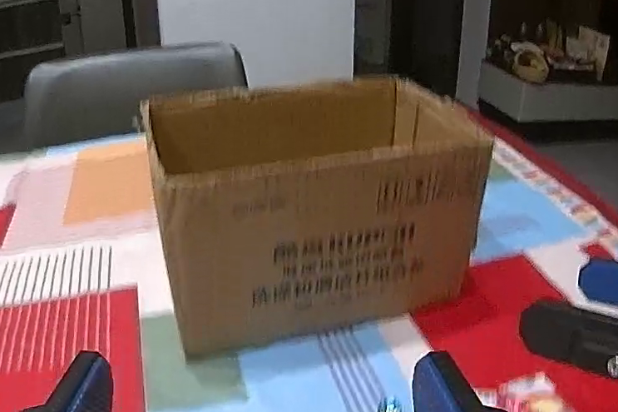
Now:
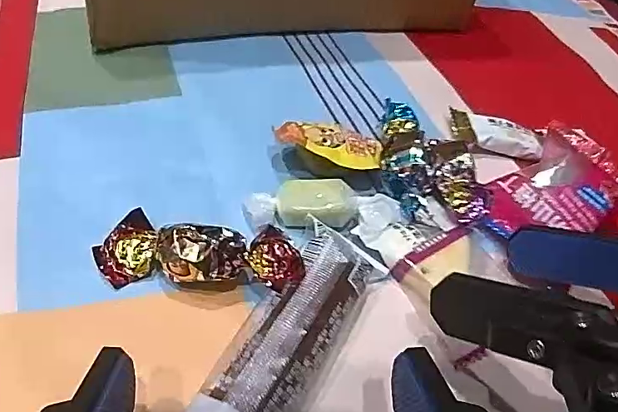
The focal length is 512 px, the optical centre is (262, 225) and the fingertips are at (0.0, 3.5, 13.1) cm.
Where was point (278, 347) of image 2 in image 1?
out of view
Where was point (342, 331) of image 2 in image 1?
out of view
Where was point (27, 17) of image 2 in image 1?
[132, 321]
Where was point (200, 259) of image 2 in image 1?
out of view
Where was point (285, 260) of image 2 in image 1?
out of view
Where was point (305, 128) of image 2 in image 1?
out of view
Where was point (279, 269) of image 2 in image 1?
out of view
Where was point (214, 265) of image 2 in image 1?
out of view
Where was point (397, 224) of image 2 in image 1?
out of view
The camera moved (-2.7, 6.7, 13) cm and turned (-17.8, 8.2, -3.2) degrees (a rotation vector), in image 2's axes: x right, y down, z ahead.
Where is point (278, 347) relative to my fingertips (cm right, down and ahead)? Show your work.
Match in image 1: out of view, so can't triangulate
Depth: about 13.3 cm
Right of the camera = (x - centre x) * depth / focal length = (278 - 262) * 13.3 / 512 = 0.4 cm
Down from the camera = (y - centre y) * depth / focal length = (347 - 225) * 13.3 / 512 = 3.2 cm
Offset = (right, down, depth) - fingertips = (0.4, 3.2, 13.3) - (0.0, 3.5, 13.1) = (0.4, -0.3, 0.2) cm
Between the fingers? yes
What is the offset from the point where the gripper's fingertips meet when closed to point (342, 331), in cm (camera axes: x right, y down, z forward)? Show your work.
Match in image 1: out of view, so can't triangulate
Depth: about 14.7 cm
Right of the camera = (x - centre x) * depth / focal length = (342 - 262) * 14.7 / 512 = 2.3 cm
Down from the camera = (y - centre y) * depth / focal length = (331 - 225) * 14.7 / 512 = 3.0 cm
Offset = (right, down, depth) - fingertips = (2.3, 3.0, 14.7) - (0.0, 3.5, 13.1) = (2.3, -0.5, 1.6) cm
Between the fingers? no
